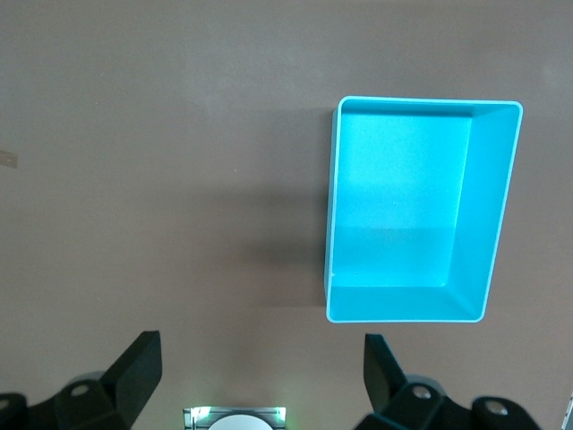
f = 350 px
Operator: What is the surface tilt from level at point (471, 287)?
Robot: About 86 degrees.
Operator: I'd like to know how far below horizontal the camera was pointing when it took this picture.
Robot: About 75 degrees.
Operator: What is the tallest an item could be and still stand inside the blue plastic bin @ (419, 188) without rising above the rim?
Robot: About 0.098 m.
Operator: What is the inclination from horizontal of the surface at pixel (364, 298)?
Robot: About 89 degrees.
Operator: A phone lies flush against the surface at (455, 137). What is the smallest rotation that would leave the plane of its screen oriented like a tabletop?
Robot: About 1 degree.
